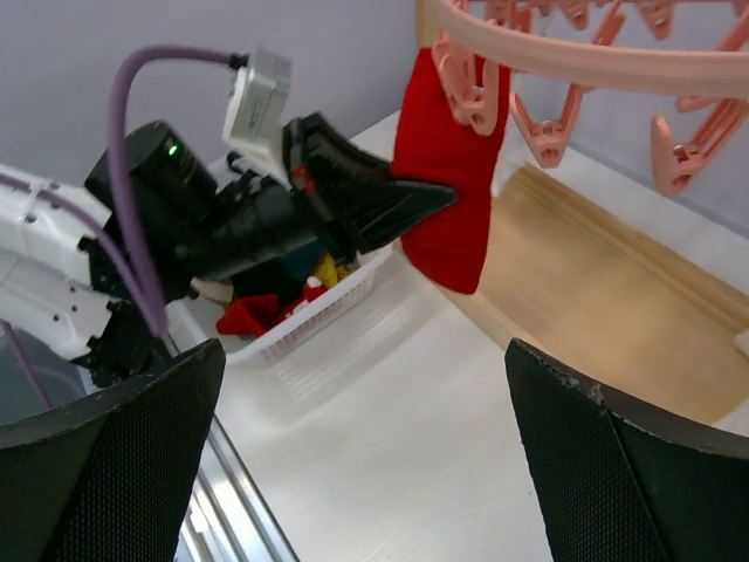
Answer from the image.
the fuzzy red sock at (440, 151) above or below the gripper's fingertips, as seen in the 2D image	above
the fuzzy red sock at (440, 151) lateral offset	52 mm to the right
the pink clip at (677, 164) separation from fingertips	209 mm
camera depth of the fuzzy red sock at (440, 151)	327 mm
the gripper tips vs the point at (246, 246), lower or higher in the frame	lower
